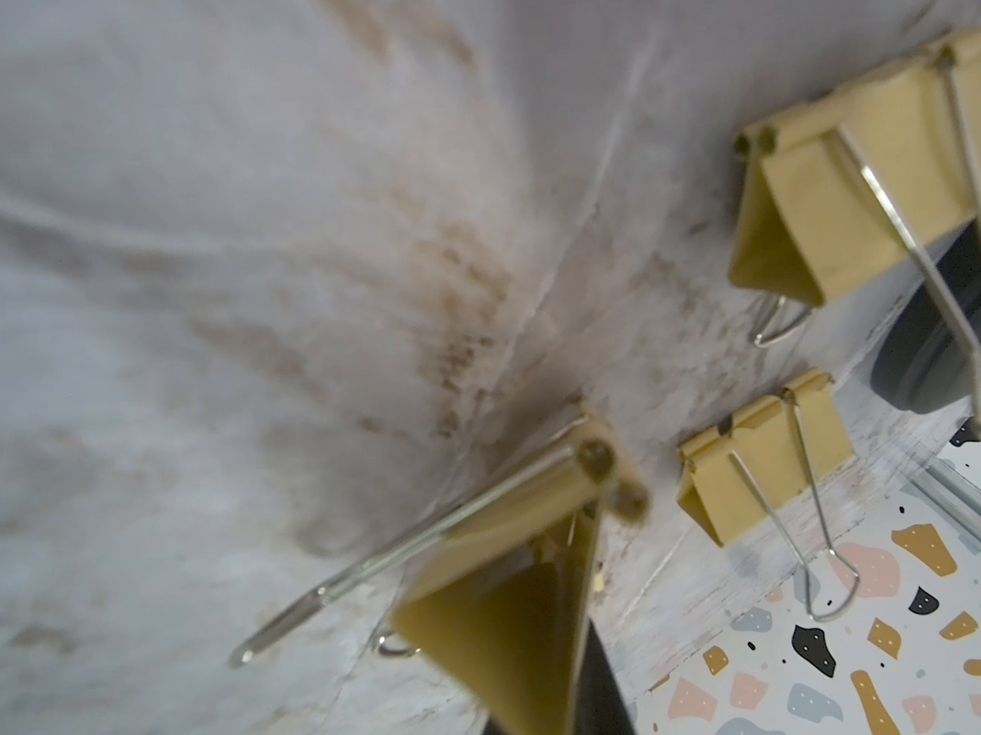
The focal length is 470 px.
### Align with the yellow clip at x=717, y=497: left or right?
right

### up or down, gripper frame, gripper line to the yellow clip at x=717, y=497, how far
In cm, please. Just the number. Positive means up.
0.1

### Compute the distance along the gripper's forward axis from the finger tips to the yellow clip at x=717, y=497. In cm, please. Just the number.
3.9

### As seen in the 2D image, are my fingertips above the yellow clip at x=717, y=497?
no

